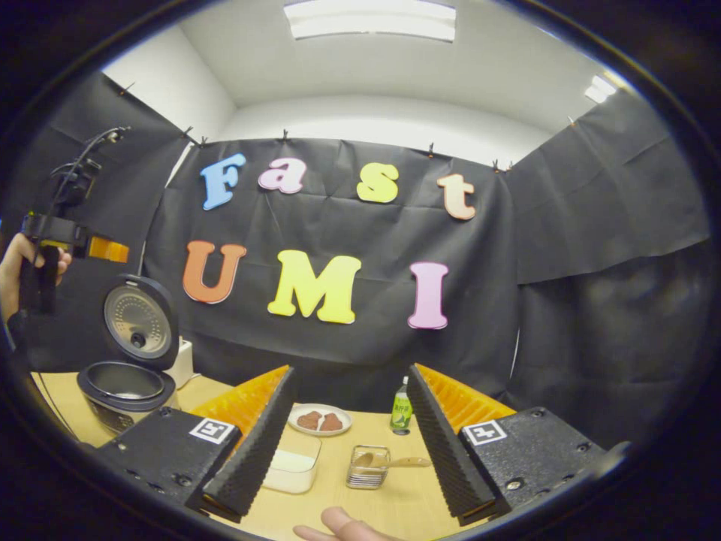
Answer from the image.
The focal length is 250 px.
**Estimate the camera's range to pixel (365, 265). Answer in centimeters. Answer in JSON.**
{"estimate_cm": 103.5}

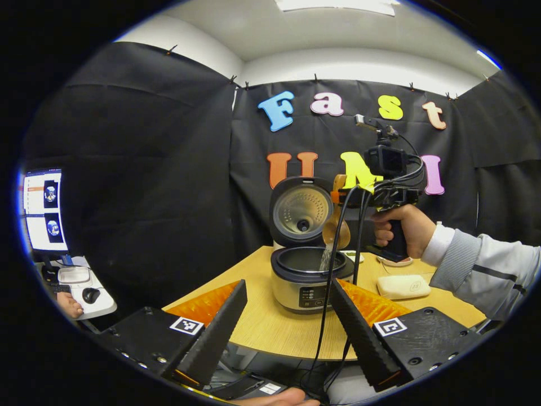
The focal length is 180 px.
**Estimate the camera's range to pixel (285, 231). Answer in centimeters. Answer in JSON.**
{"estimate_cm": 56.6}

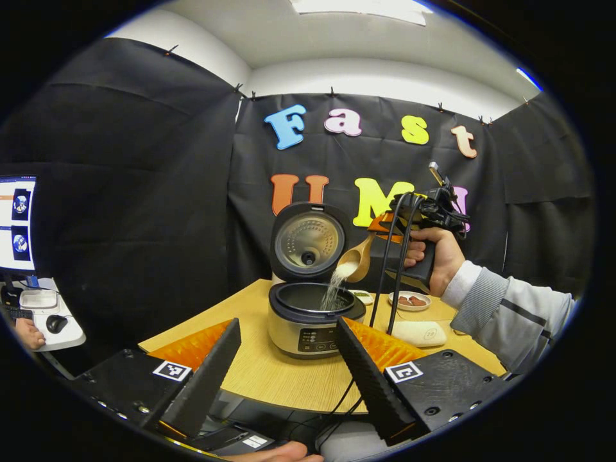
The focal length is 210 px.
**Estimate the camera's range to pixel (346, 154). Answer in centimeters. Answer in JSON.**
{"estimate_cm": 103.5}

